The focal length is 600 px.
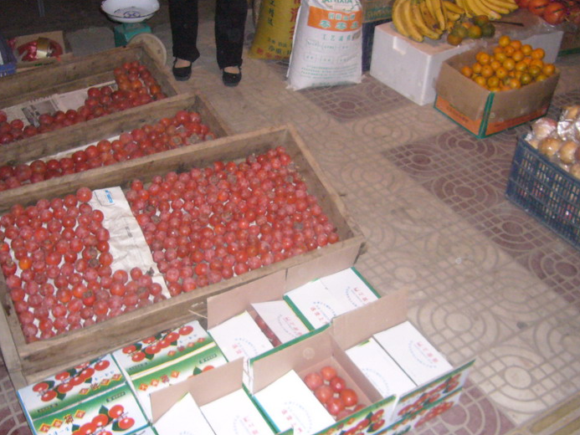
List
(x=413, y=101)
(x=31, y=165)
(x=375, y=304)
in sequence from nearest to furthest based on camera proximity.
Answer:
(x=375, y=304) < (x=31, y=165) < (x=413, y=101)

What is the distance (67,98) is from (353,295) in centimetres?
218

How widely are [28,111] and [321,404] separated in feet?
8.00

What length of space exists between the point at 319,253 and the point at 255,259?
270 millimetres

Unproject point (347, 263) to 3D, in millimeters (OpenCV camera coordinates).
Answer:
(259, 210, 2696)

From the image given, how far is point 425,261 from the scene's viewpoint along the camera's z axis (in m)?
3.09

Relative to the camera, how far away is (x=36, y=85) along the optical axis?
11.8 feet

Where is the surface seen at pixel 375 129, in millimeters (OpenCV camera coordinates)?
(569, -585, 4066)

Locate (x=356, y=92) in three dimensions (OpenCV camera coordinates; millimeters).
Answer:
(480, -903, 4442)

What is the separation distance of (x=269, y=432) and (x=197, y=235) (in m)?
0.97

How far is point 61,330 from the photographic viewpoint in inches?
88.4

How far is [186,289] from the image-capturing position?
7.99ft

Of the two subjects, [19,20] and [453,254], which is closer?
[453,254]

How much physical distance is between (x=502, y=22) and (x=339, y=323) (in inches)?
129

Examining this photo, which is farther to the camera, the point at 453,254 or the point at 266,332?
the point at 453,254

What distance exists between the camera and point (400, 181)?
3613 mm

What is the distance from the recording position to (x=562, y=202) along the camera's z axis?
3206 mm

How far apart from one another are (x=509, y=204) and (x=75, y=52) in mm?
3228

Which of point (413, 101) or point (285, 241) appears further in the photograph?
point (413, 101)

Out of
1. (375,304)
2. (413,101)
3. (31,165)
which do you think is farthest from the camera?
(413,101)

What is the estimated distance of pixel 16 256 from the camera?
8.10 feet

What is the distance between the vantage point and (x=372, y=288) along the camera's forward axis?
2536 millimetres

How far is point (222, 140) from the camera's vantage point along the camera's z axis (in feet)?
9.86
